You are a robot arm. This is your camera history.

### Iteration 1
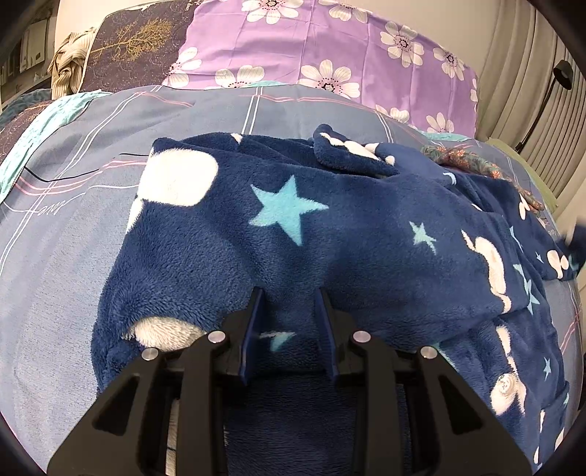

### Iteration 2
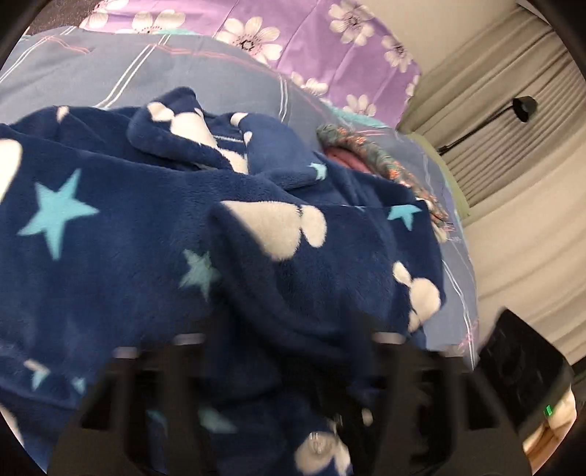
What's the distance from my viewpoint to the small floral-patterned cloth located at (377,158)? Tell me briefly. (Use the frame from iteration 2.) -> Roughly 33.2 cm from the viewpoint.
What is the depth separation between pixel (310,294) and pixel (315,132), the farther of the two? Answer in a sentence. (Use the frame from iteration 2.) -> Pixel (315,132) is farther by 34.4 cm.
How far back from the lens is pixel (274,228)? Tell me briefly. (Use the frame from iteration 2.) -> 12.6 cm or so.
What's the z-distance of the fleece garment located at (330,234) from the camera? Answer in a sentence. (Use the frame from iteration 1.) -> It's about 12.9 cm away.
